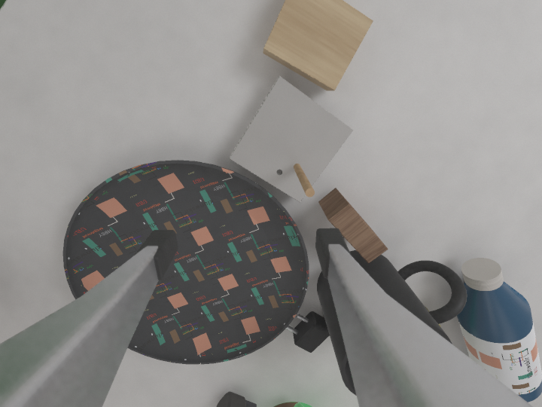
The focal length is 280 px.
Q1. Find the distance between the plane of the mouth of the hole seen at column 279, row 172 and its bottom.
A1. 0.5 cm.

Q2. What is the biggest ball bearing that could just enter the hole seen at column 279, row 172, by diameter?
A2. 0.5 cm.

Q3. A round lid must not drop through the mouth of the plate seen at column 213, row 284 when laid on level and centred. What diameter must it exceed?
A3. 21.7 cm.

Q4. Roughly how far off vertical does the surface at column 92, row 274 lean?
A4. 65°.

